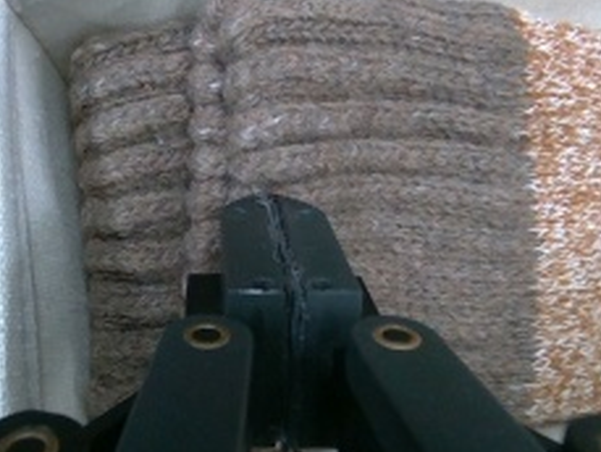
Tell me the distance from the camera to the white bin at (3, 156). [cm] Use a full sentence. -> The scene depth at the white bin at (3, 156) is 8.3 cm.
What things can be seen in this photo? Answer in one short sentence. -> A knitted item lies in a pale container, with a gripper in front of it.
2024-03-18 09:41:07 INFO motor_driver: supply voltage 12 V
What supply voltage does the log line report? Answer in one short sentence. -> The log line reports a supply voltage of 12 V.
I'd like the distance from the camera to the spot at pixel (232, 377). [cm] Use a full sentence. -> The scene depth at the spot at pixel (232, 377) is 6.5 cm.
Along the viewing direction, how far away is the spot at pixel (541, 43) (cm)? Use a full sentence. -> Along the camera's viewing axis, the spot at pixel (541, 43) is 14.9 cm out.
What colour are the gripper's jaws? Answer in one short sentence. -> The gripper's jaws are black.
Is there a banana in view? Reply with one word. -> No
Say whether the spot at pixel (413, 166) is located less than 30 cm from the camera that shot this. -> yes
